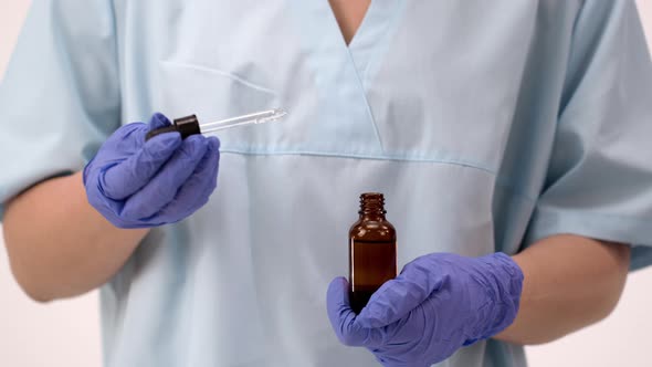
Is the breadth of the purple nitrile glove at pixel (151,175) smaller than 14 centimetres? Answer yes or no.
yes
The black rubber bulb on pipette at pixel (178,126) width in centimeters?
1.5
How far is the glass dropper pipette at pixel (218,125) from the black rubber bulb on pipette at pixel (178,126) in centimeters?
4.6
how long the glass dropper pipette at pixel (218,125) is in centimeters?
10.3
